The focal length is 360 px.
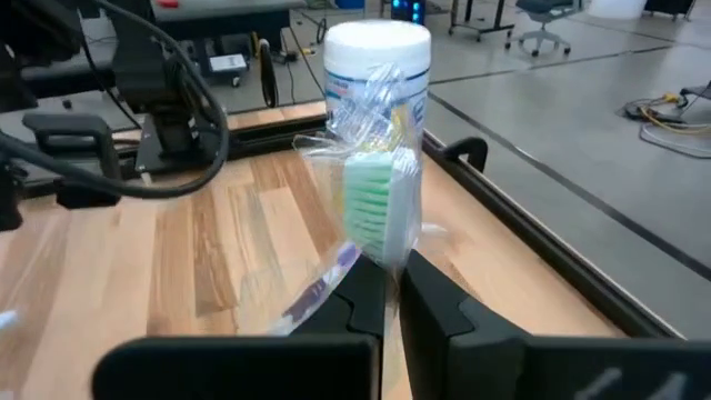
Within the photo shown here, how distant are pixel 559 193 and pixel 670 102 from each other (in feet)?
6.052

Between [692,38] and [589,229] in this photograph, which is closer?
[589,229]

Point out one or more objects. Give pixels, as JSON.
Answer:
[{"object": "wrapped green-bristled toothbrush", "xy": [378, 207]}]

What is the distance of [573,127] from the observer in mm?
2647

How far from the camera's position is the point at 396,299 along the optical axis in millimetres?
92

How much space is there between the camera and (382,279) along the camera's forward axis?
0.271ft

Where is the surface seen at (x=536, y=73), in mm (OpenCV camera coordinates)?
(1809, -1273, 3599)

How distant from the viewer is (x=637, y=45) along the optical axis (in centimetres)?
436.7

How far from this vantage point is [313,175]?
0.538 meters

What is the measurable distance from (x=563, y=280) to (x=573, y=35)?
18.611ft

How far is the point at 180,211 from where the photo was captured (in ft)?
1.543

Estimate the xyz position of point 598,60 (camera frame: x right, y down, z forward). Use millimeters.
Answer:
(2669, -1543, 3935)

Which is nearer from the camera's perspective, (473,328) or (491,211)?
(473,328)

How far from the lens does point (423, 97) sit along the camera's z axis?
368mm

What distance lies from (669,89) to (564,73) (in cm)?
85.6

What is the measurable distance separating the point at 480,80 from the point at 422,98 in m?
3.447

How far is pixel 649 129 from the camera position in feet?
8.560

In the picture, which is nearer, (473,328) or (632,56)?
(473,328)
